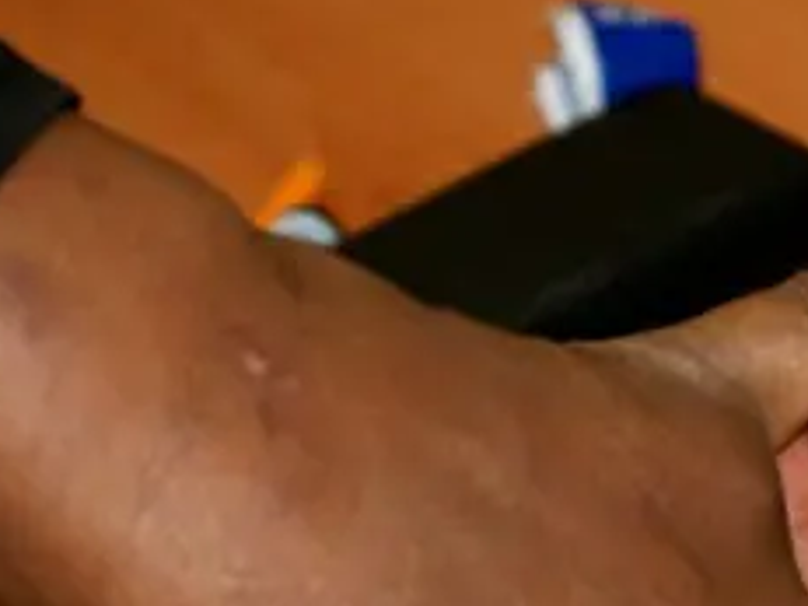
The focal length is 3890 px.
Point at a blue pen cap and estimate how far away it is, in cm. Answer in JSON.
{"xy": [613, 61], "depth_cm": 69.0}
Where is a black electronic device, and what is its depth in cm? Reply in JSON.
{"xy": [585, 250], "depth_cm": 62.5}
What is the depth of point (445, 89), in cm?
70.5
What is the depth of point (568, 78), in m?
0.695
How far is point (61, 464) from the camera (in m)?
0.462
